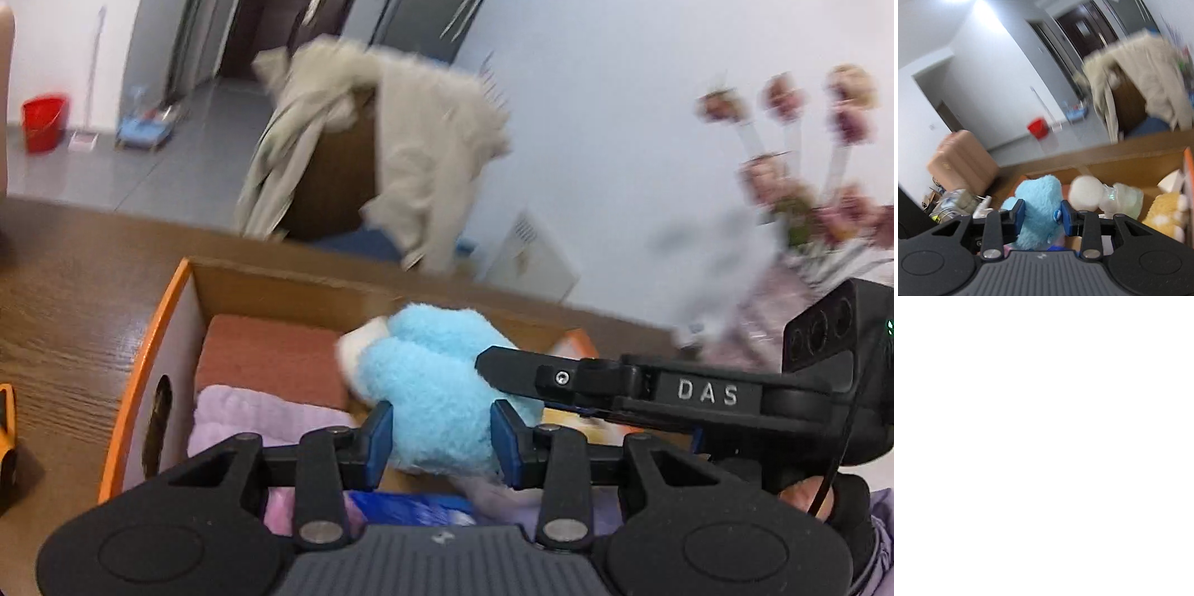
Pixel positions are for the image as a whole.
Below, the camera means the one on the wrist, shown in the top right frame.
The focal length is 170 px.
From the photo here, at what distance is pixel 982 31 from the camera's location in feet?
7.299

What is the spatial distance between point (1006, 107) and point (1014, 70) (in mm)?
827

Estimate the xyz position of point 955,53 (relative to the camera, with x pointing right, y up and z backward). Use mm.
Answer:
(-1790, 1974, -2694)

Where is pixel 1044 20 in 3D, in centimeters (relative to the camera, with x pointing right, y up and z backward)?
(-3.5, 297.7, -312.2)

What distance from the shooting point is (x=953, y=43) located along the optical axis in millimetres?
2551

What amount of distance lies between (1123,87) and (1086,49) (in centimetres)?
380.1

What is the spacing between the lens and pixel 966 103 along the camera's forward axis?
3.509 metres

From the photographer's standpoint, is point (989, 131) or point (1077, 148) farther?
point (989, 131)

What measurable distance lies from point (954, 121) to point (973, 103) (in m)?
1.131

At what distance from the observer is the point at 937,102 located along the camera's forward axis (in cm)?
390.6

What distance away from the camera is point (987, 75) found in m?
2.802

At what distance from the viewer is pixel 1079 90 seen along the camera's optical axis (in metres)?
3.578

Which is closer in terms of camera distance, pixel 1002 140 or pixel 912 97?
pixel 912 97

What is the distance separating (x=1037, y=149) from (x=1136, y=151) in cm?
240.5

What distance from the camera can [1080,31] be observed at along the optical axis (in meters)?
3.490

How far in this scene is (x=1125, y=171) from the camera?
0.821ft

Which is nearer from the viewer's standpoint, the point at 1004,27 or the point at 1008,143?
the point at 1004,27

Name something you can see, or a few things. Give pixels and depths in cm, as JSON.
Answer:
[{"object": "pink suitcase", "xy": [962, 164], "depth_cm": 51.9}, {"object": "red bucket", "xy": [1037, 127], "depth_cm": 292.0}, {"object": "yellow plush", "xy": [1167, 216], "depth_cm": 13.4}, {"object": "white plush ball", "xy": [1084, 193], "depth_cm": 26.4}]
